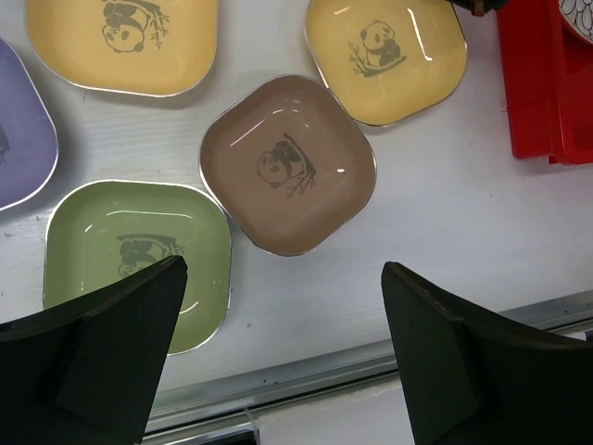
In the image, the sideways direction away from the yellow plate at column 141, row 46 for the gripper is right.
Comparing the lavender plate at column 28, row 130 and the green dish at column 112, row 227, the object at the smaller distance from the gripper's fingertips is the green dish.
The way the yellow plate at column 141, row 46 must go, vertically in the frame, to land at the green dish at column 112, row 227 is down.
